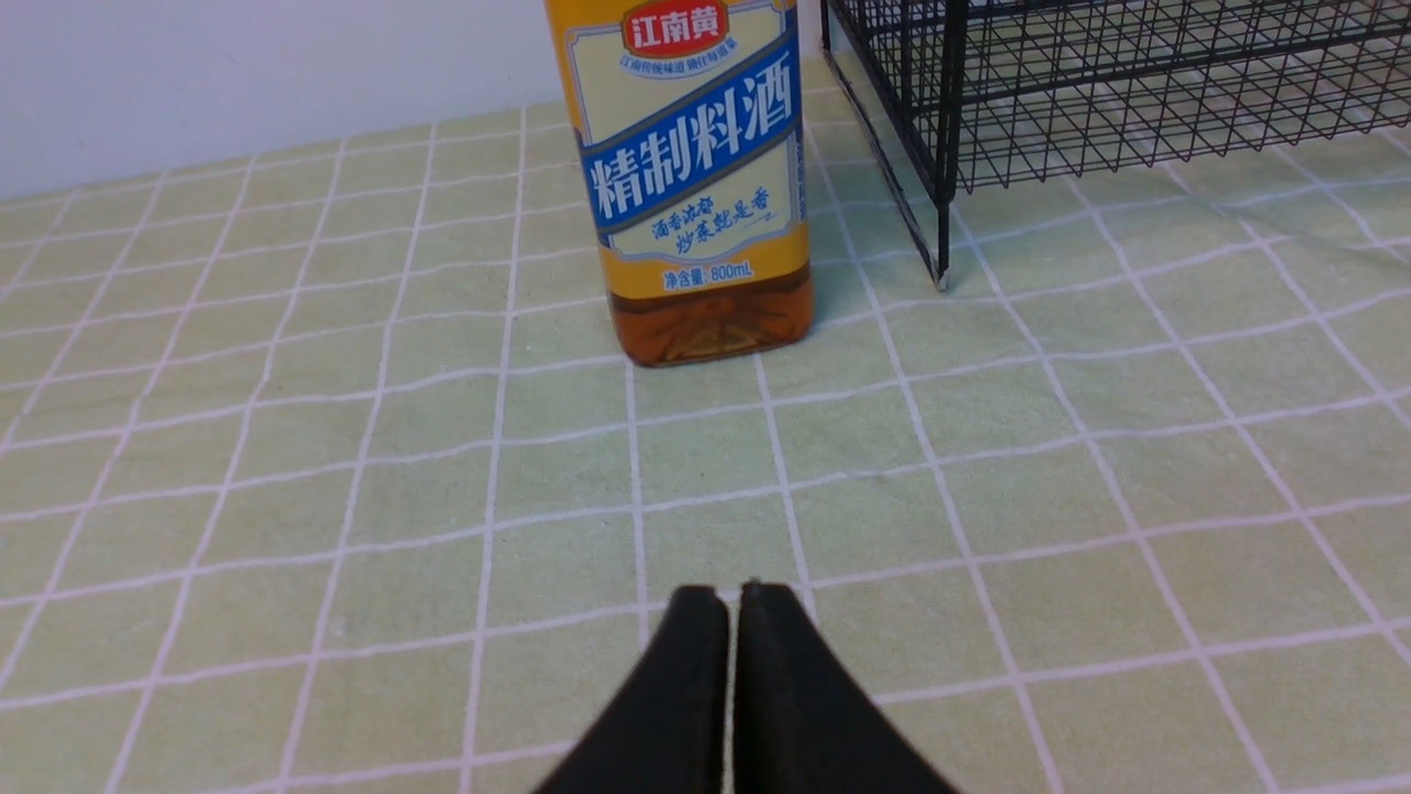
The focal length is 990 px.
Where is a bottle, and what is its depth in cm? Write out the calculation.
Position in the image: (678, 67)
Opposite edges: (586, 184), (803, 172)
Size in the image = √((803 − 586)² + (184 − 172)²) = 217 px
Physical size ≈ 7.1 cm
Depth = focal length × physical size ÷ size in the image = 990 × 7.1 ÷ 217 = 32.4 cm
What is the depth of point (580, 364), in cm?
37.4
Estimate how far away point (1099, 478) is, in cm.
30.5
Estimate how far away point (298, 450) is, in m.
0.355
